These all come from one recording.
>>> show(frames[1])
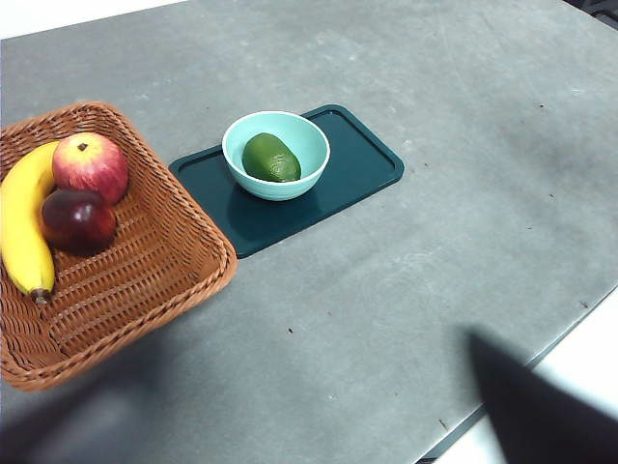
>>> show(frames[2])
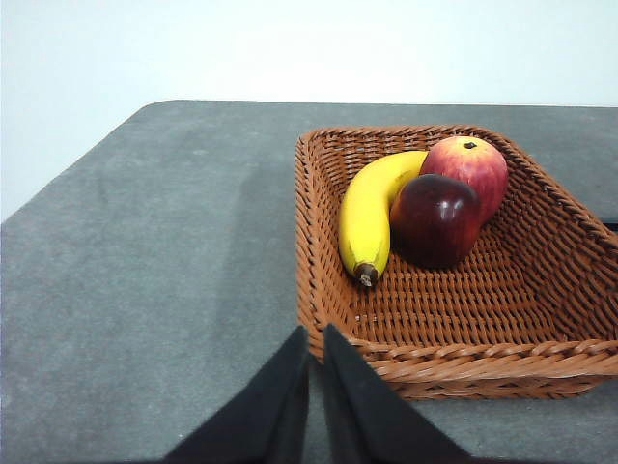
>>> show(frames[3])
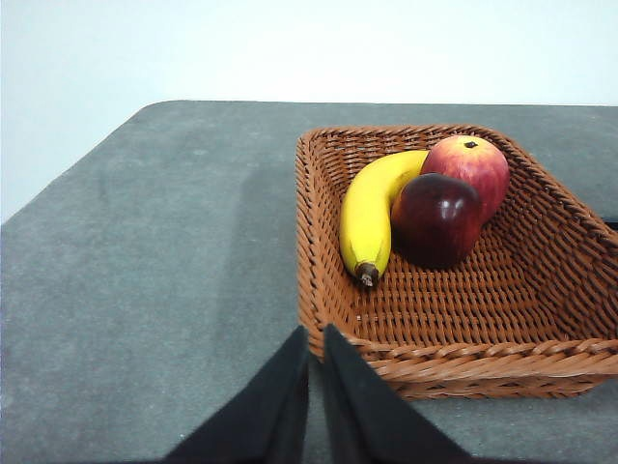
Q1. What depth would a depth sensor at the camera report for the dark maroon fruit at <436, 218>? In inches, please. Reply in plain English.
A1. The camera is 11.6 inches from the dark maroon fruit at <436, 218>.

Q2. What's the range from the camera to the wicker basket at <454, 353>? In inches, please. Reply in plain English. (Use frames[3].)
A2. Its depth is about 7.5 inches.

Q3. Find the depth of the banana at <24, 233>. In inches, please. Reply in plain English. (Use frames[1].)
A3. 15.9 inches or so.

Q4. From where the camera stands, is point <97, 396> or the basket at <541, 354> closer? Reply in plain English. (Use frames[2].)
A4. The basket at <541, 354>, I think.

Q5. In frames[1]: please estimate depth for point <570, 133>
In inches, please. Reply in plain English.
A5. I'd estimate 25.8 inches.

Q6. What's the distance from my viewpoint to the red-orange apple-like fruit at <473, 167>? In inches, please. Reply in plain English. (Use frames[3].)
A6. About 13.0 inches from the camera.

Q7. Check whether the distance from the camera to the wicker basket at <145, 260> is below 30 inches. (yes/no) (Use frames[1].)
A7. yes

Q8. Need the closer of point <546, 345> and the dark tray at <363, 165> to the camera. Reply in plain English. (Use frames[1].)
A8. Point <546, 345>, I think.

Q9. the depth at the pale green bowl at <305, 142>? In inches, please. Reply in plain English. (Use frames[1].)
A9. I'd estimate 20.8 inches.

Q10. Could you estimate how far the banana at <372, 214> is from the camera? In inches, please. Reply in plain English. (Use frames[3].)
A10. I'd say 12.4 inches.

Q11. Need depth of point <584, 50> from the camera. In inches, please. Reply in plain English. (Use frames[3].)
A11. That's 26.1 inches.

